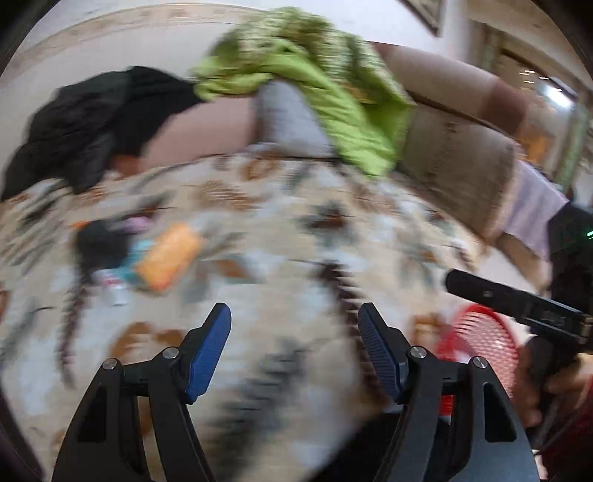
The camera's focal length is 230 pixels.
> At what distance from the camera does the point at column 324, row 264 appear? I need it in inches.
Approximately 13.6 inches.
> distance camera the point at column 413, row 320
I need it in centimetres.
Approximately 29.1 centimetres.
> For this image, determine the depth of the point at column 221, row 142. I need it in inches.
Approximately 25.0 inches.
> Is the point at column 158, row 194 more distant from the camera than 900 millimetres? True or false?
False.
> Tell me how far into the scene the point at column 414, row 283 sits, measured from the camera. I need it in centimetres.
Approximately 34.3 centimetres.
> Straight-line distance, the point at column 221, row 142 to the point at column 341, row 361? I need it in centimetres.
Approximately 67.5 centimetres.
